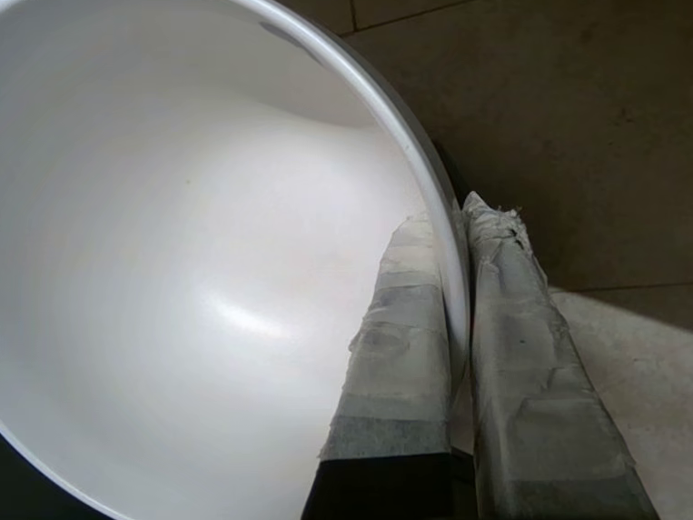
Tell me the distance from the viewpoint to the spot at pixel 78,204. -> Its depth is about 0.152 m.
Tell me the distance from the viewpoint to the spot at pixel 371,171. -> Its depth is about 0.147 m.
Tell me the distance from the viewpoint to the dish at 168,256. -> Its depth is about 0.165 m.
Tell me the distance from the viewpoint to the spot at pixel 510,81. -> Its depth is about 0.633 m.
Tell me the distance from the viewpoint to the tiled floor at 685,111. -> Its depth is about 0.555 m.
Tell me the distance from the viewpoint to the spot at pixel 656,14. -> Its depth is about 0.554 m.
